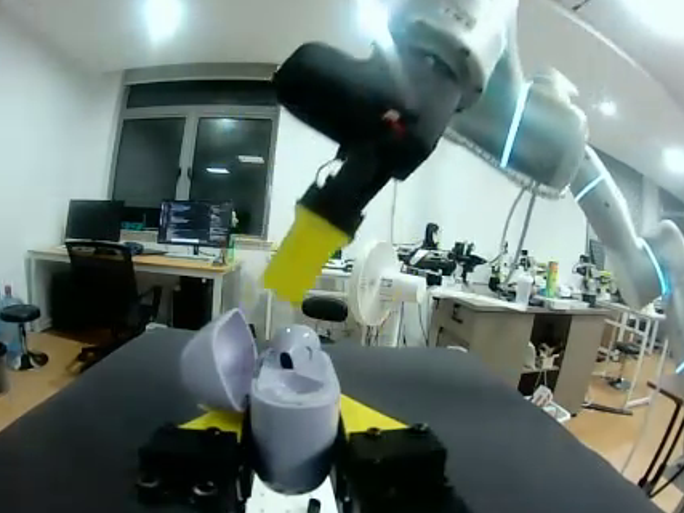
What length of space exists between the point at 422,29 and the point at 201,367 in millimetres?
240

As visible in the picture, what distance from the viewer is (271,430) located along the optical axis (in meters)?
0.082

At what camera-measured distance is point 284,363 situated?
3.80 inches

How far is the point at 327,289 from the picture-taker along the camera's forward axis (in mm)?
2446

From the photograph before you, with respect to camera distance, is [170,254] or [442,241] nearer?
[170,254]

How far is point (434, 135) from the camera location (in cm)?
19.7

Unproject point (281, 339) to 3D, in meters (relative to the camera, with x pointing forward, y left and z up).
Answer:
(0.103, 0.019, -0.026)

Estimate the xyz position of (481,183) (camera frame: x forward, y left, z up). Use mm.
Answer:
(2893, -1304, 672)

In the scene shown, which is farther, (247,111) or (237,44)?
(247,111)

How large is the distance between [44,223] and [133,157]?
1.173m

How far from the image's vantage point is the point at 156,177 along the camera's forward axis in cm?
284.2

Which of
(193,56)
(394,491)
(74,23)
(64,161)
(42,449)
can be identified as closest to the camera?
(394,491)

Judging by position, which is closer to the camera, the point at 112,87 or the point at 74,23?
the point at 74,23

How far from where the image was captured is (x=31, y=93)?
4.984 feet

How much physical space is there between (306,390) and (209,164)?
319.1cm

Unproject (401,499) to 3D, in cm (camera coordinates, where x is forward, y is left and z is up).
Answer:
(6.3, -1.6, -5.6)

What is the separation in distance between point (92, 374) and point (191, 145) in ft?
9.790

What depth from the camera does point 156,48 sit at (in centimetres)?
219.4

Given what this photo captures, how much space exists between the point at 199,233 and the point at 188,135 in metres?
1.154

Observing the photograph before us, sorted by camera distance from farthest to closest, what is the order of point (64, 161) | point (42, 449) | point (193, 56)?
1. point (193, 56)
2. point (64, 161)
3. point (42, 449)

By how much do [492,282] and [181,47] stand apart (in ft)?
10.316

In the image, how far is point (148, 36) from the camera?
196.3 centimetres

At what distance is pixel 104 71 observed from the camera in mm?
2351
